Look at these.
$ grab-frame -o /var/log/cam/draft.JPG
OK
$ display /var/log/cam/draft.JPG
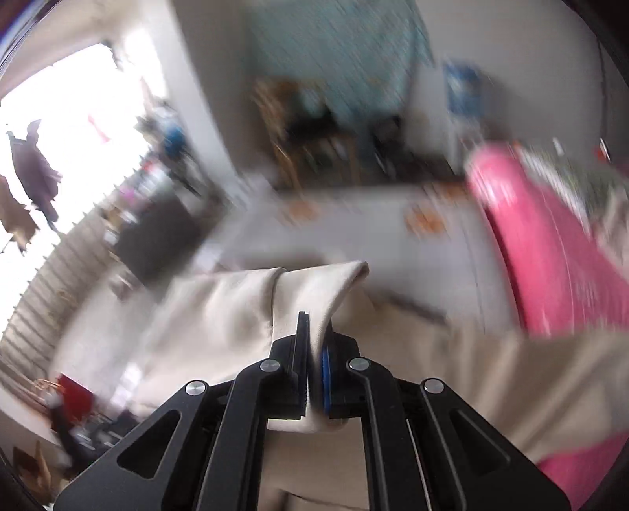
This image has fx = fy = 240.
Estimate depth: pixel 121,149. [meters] 1.74 m
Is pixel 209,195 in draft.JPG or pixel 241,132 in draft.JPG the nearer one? pixel 241,132 in draft.JPG
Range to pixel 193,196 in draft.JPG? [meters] 1.86 m
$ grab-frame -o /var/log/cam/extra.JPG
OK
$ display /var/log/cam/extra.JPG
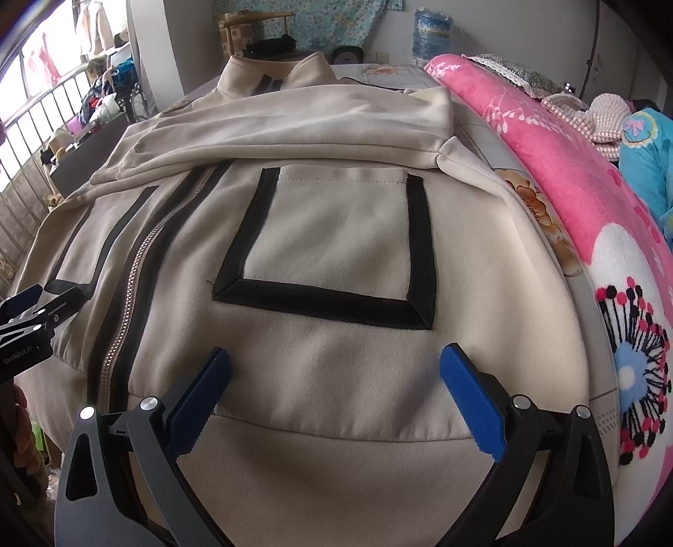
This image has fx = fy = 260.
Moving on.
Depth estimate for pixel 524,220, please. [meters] 0.11 m
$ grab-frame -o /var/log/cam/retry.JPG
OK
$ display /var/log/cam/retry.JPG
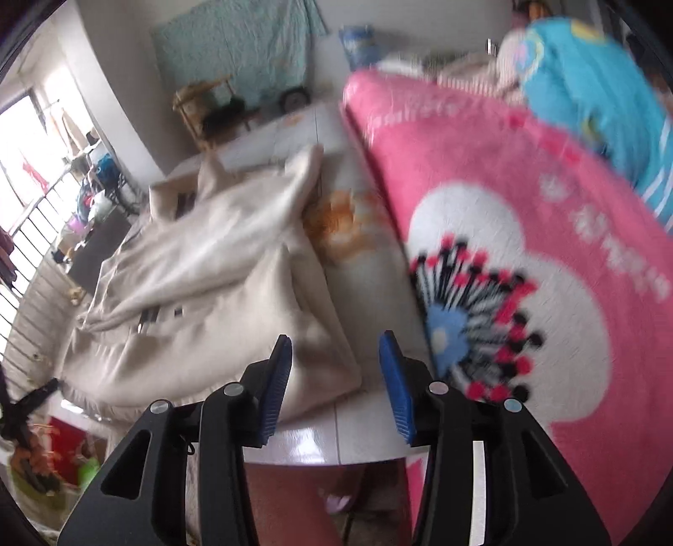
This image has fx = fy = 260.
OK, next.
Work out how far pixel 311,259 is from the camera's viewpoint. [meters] 0.20 m
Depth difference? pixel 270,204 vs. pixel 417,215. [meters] 0.07 m
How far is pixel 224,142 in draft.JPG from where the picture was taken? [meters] 1.42 m
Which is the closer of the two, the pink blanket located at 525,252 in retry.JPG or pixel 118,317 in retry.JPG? the pink blanket located at 525,252 in retry.JPG
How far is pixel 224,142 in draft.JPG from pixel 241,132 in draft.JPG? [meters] 0.18 m
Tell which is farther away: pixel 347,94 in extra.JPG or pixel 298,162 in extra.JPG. pixel 347,94 in extra.JPG
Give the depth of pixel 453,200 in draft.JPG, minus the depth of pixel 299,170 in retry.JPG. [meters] 0.12 m
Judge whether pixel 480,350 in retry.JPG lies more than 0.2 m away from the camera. no
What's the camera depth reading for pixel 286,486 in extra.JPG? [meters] 0.08 m
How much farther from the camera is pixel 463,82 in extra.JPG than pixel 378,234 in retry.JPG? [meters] 0.15 m
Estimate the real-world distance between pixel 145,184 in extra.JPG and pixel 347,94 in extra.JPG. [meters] 0.24 m
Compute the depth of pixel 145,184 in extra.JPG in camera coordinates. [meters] 0.20 m
